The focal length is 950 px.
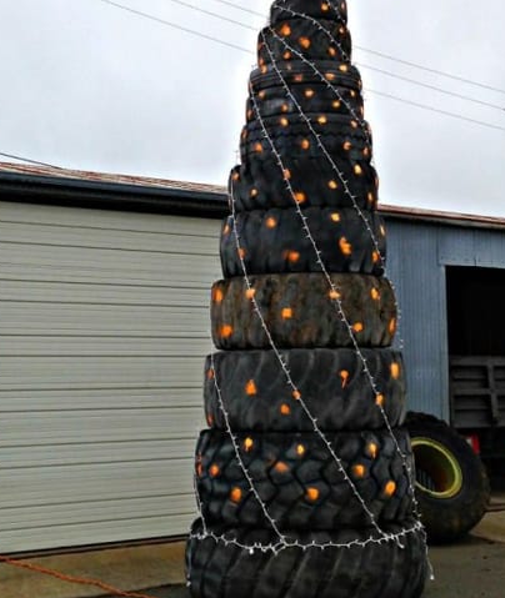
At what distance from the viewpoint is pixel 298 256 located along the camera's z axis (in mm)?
7267

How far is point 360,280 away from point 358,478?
1501mm

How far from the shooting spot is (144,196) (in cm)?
1048

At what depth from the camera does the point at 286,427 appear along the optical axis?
701cm

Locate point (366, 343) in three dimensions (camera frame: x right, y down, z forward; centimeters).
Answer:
(88, 35, 730)

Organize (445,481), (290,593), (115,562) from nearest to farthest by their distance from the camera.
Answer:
1. (290,593)
2. (115,562)
3. (445,481)

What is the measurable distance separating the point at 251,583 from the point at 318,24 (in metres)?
4.49

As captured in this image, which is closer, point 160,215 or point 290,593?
point 290,593

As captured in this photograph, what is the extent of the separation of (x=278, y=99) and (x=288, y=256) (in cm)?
137

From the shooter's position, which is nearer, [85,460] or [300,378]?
[300,378]

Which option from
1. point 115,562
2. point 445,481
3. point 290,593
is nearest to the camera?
point 290,593

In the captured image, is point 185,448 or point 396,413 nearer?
point 396,413

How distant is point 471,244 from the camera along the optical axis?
1300 cm

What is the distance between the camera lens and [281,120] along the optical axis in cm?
760

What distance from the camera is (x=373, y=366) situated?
7184mm

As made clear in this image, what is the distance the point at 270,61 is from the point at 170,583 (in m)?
4.63

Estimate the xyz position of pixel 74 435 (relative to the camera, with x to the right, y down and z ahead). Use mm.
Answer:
(-1871, 1430, 10032)

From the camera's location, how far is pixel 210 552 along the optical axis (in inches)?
281

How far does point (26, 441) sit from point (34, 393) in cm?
48

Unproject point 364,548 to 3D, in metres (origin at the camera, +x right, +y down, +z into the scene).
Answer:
(0.81, 1.80, 6.87)

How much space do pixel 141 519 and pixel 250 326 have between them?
155 inches

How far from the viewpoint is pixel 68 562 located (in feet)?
30.6

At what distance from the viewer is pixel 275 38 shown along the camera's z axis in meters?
7.92
